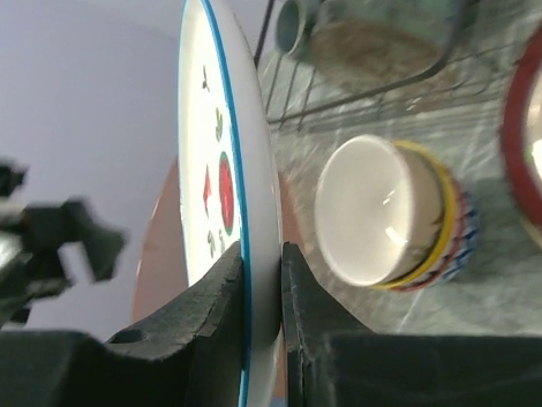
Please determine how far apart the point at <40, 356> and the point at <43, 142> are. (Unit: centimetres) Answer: Best guess: 102 centimetres.
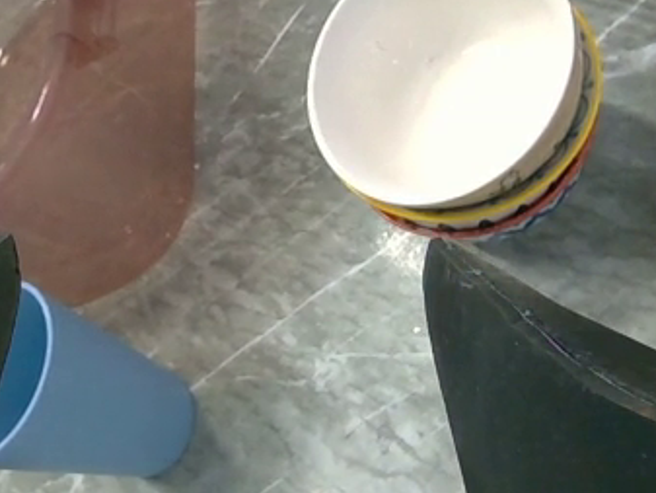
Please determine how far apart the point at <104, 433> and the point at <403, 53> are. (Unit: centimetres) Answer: Best guess: 23 centimetres.
